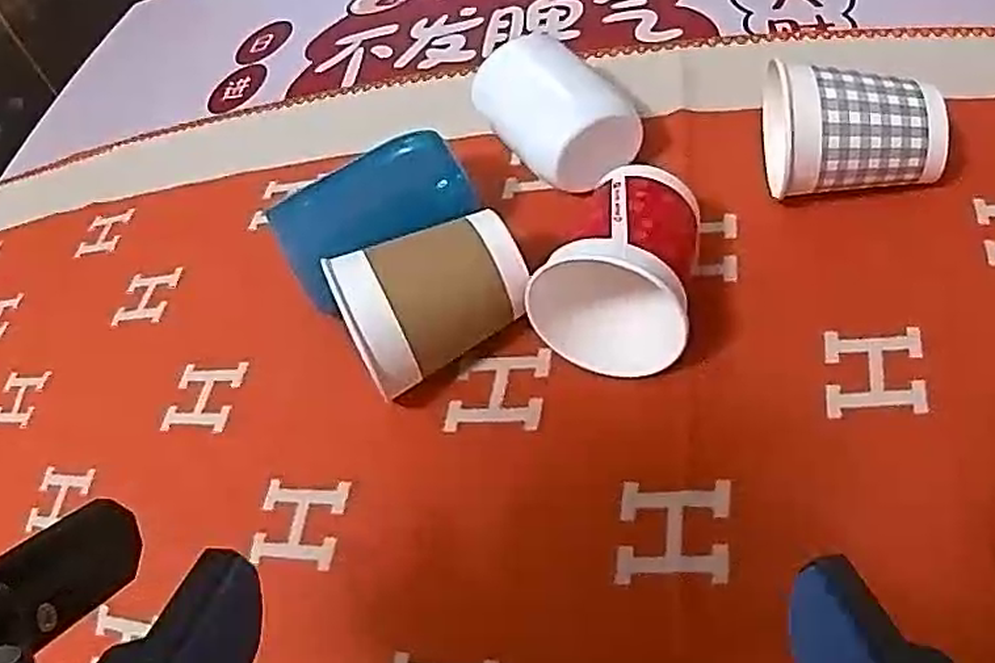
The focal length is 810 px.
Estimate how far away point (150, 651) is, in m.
0.09
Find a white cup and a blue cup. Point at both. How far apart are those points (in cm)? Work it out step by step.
White cup: pixel (557, 109), depth ≈ 41.5 cm
Blue cup: pixel (373, 208), depth ≈ 41.0 cm
Offset in the image plane ≈ 11.0 cm
Depth offset = 41.5 - 41.0 = 0.5 cm
Total distance = √(offset in the image plane² + depth offset²) = √(11.0² + 0.5²) = 11.0 cm
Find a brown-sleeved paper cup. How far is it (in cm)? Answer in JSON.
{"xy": [425, 299], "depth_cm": 36.0}
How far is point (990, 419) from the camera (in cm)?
30.9
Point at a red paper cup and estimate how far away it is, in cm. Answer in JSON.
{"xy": [622, 273], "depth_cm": 33.2}
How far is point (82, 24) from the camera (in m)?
0.97
